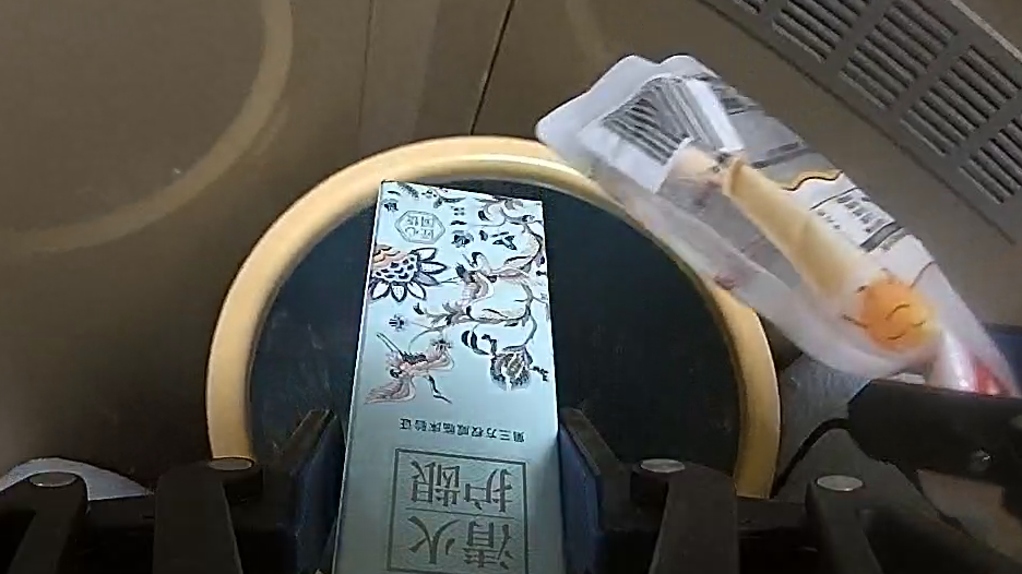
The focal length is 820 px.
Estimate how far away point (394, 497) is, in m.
0.13
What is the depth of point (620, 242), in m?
0.45
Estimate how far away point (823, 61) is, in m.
0.34
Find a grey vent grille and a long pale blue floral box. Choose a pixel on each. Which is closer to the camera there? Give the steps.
Grey vent grille: at (893, 28), depth ≈ 30.6 cm
Long pale blue floral box: at (453, 357), depth ≈ 15.1 cm
Compare the depths: 15.1 < 30.6
Closer: long pale blue floral box
